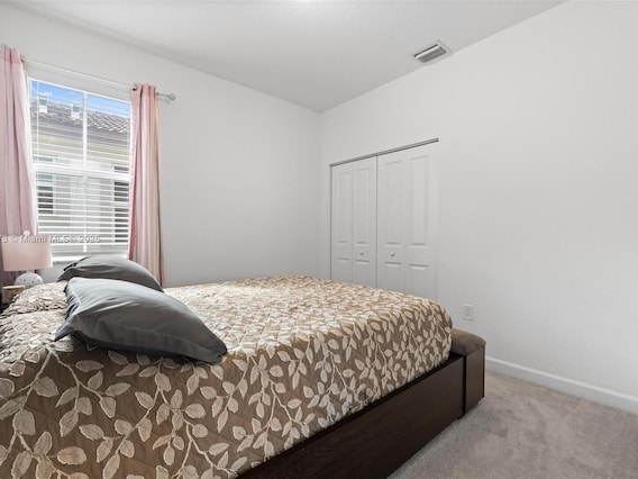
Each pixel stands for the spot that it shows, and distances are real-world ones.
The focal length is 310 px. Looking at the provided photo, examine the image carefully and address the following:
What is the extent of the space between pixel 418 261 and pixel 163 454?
2.81 meters

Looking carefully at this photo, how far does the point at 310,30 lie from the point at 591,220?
252 centimetres

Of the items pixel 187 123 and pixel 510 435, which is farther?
pixel 187 123

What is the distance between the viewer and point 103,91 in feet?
8.62

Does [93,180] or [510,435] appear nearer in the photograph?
[510,435]

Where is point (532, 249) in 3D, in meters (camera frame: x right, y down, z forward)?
(1.65, 0.07, 2.42)

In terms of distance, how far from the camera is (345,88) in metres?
3.56

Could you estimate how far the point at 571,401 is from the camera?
210 centimetres

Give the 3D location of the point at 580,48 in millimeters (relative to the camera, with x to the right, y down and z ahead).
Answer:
(1824, -1333, 2204)

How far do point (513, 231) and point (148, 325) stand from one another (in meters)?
2.64

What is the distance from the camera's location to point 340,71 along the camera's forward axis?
3.19 m

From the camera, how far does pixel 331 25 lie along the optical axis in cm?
248

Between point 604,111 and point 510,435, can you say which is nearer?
point 510,435

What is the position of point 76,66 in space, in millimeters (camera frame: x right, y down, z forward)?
(-1946, -1386, 2485)

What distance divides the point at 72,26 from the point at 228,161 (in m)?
1.58

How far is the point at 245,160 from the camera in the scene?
11.5ft

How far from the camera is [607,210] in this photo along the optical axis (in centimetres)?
210

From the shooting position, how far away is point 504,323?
258 centimetres

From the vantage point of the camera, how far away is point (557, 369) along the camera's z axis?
230cm

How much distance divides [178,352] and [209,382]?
130mm

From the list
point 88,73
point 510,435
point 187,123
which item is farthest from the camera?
point 187,123

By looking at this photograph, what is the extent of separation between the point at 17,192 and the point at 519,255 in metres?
3.77

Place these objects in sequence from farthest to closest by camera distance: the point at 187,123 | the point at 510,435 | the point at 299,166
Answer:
the point at 299,166
the point at 187,123
the point at 510,435
